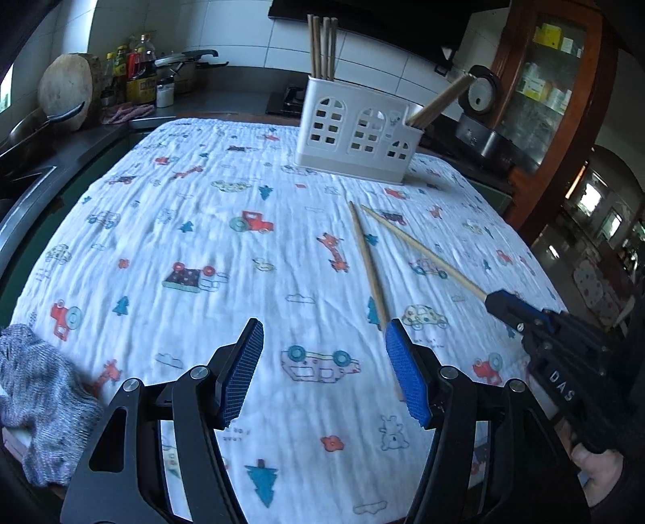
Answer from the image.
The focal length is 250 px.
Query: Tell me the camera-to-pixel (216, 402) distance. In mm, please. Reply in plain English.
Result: It's 64 mm away.
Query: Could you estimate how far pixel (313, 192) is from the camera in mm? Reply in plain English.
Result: That's 314 mm.
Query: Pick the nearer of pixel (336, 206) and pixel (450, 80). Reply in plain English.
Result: Pixel (336, 206) is nearer.
